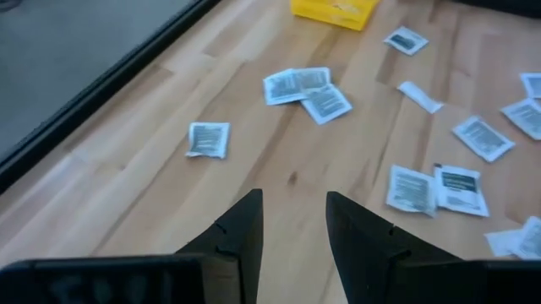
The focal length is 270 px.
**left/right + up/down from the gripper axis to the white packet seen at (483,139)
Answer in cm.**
right by 24.9, down by 4.2

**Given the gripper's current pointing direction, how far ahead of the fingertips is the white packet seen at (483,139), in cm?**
22.5

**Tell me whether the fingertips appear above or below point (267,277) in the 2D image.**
above

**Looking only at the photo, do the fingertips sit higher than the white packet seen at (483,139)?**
no

